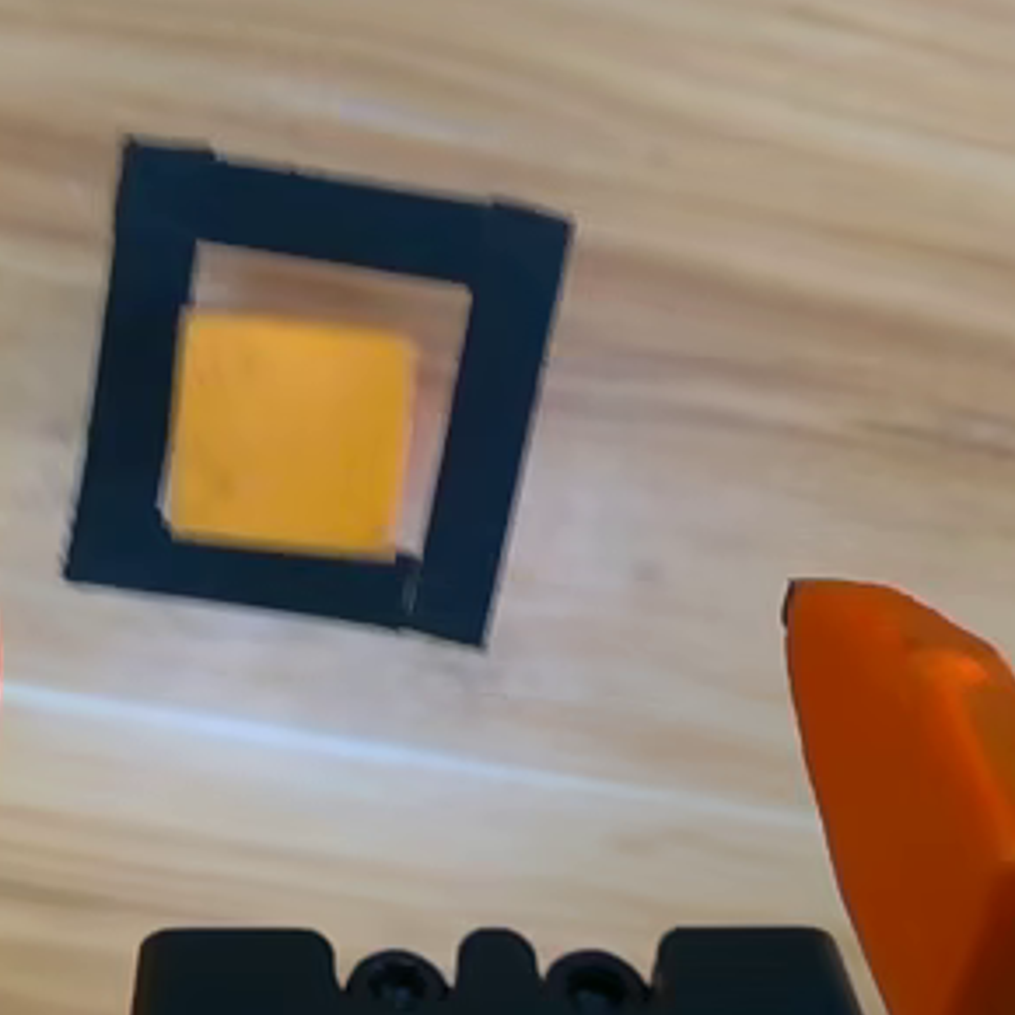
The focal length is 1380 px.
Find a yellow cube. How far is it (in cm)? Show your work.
Pixel: (288, 435)
Edges: (172, 422), (408, 448)
Span in pixels = √((408 - 172)² + (448 - 422)²) = 237 px
True span ≈ 4.1 cm
Distance = focal length × true span / span in pixels = 1380 × 4.1 / 237 = 23.9 cm
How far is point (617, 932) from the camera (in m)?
0.34
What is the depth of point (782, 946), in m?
0.08
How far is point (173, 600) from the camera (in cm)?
32.6
